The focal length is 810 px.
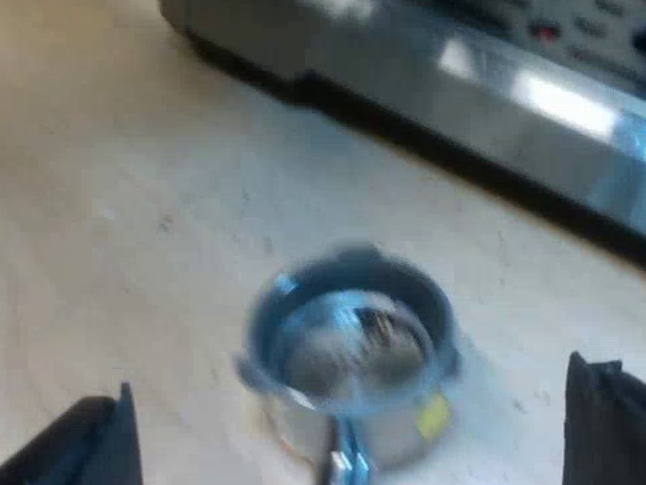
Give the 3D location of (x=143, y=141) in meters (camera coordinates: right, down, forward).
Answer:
(-0.073, -0.041, 0.337)

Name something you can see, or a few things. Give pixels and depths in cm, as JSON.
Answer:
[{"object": "shiny round metal holder", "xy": [350, 343], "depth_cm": 25.3}, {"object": "pale wooden table", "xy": [61, 208], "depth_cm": 31.3}]

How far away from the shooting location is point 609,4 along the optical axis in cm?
30.2

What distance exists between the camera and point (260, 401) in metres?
0.26

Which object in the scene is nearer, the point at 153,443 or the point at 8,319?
the point at 153,443

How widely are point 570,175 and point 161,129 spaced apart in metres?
0.17

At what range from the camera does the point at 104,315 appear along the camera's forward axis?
280 mm

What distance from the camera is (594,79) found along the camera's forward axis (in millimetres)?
275

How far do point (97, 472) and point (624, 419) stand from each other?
0.200ft

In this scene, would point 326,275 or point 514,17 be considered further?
point 514,17

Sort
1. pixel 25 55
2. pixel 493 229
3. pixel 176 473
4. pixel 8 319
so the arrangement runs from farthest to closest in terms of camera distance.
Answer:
pixel 25 55 > pixel 493 229 > pixel 8 319 > pixel 176 473

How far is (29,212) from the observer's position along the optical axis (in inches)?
12.28

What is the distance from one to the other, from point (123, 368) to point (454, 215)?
134 millimetres

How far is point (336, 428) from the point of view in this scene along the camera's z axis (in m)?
0.21

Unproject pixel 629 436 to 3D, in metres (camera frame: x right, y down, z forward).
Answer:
(0.035, 0.022, 0.093)

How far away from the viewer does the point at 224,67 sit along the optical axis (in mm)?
369

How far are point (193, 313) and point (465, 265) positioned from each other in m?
0.10

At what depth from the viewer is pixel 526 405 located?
0.26m
